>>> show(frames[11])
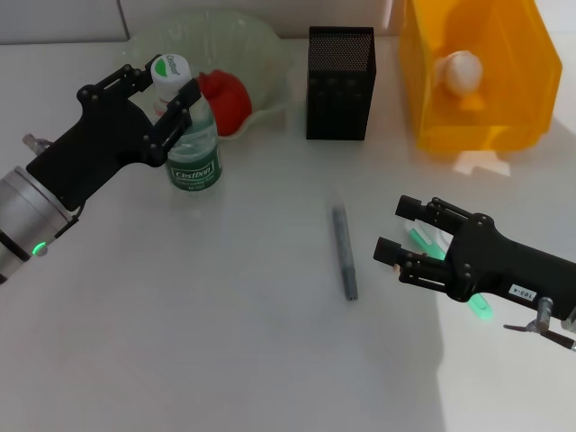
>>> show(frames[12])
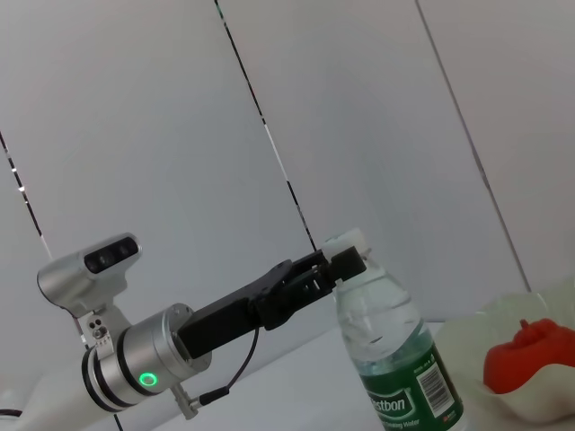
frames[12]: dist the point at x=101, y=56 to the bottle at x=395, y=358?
728 mm
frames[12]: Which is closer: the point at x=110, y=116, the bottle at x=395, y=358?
the bottle at x=395, y=358
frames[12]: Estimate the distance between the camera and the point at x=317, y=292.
389 mm
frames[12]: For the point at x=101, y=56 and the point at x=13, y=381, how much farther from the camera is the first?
118 mm
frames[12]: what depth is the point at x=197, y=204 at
914 mm
